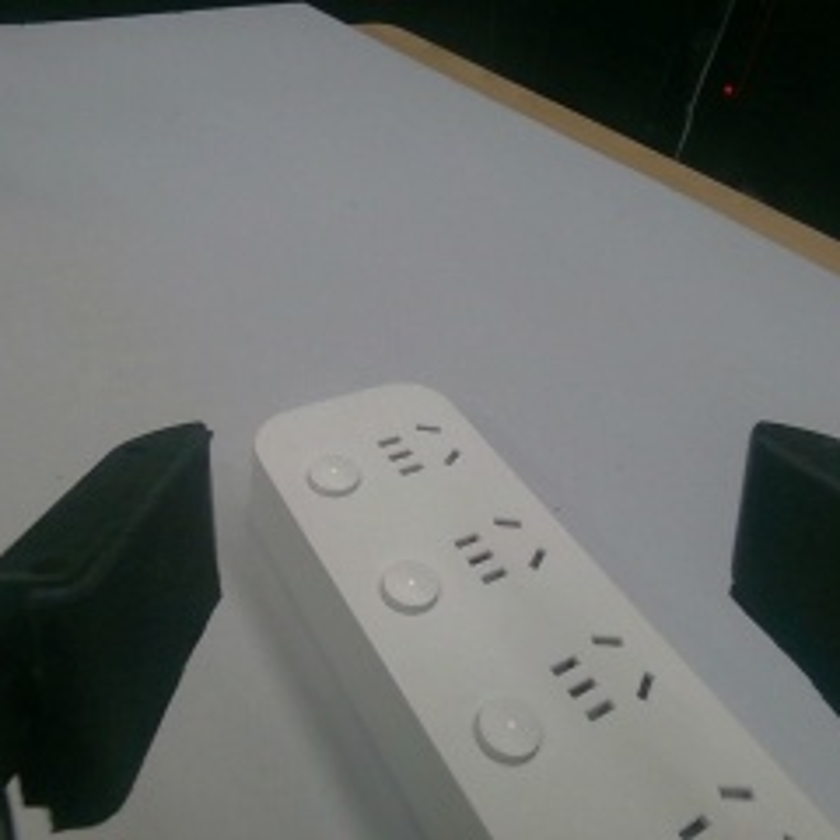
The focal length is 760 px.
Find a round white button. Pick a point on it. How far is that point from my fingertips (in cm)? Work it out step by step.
Where the fingertips would meet: pixel (454, 464), depth ≈ 11.2 cm
Round white button: pixel (505, 726), depth ≈ 16.5 cm
Forward = object depth - fingertip depth = 16.5 - 11.2 = 5.3 cm
Right of the fingertips ≈ 1.5 cm
Down from the fingertips ≈ 6.0 cm
Total distance = √(forward² + right² + down²) = √(5.3² + 1.5² + 6.0²) = 8.1 cm
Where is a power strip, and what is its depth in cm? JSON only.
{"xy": [551, 729], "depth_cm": 16.7}
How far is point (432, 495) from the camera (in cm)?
21.6
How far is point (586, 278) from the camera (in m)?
0.392
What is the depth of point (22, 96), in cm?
45.6
